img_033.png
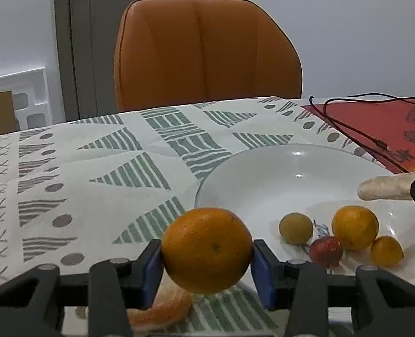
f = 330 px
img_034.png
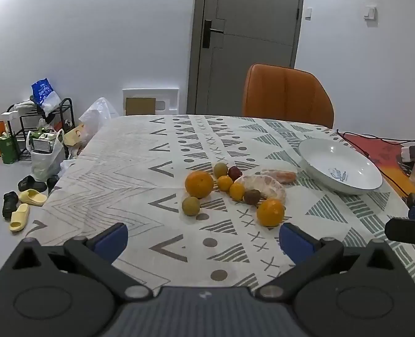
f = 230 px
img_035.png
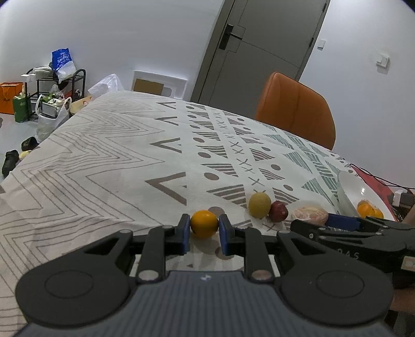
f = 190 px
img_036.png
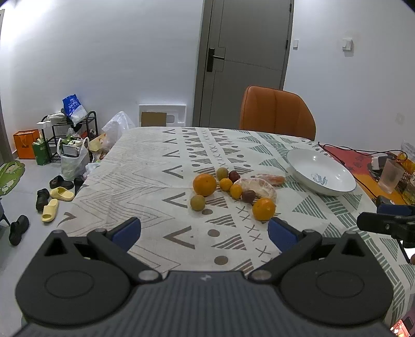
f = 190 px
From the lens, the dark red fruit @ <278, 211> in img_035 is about 20 cm away.
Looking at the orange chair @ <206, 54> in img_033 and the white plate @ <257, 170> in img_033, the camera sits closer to the white plate.
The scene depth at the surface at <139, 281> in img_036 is 6 cm.
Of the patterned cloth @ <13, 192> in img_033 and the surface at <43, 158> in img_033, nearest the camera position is the patterned cloth @ <13, 192> in img_033.
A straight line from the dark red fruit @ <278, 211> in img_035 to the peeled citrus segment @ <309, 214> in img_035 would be 6 cm long.
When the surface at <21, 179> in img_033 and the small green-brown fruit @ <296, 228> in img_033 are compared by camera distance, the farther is the surface at <21, 179> in img_033.
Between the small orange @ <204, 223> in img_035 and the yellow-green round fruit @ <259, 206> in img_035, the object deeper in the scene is the yellow-green round fruit.
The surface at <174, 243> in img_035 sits 10 cm from the camera.
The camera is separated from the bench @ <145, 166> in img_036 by 41 cm.
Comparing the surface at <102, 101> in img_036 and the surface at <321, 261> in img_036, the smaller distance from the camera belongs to the surface at <321, 261> in img_036.
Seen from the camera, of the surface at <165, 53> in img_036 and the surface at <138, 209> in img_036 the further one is the surface at <165, 53> in img_036.
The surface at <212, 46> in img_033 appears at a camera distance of 75 cm.
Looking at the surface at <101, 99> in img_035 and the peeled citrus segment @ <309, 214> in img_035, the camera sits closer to the peeled citrus segment @ <309, 214> in img_035.
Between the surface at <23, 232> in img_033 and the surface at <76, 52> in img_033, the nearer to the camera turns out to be the surface at <23, 232> in img_033.
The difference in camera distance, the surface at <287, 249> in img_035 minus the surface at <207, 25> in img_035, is -112 cm.
